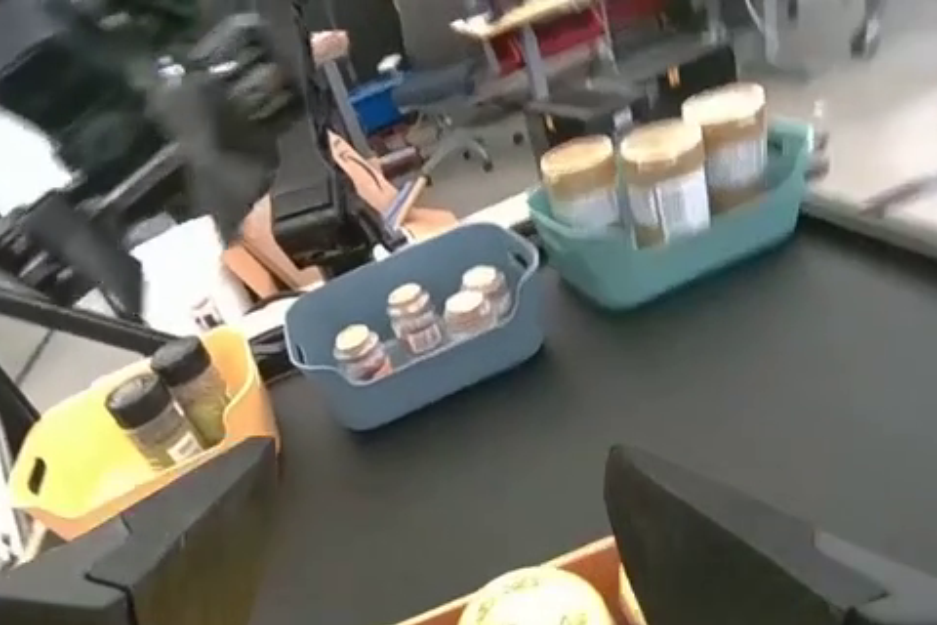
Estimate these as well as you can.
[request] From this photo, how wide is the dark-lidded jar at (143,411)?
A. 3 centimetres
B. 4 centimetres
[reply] B. 4 centimetres
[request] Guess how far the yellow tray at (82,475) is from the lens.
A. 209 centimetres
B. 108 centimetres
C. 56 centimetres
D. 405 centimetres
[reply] C. 56 centimetres
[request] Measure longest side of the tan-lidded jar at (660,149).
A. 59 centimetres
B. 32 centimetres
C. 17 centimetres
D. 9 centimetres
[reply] D. 9 centimetres
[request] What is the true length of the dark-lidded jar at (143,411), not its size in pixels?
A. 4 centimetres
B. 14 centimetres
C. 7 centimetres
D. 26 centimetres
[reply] C. 7 centimetres
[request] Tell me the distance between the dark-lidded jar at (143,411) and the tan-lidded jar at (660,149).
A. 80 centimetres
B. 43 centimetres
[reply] B. 43 centimetres
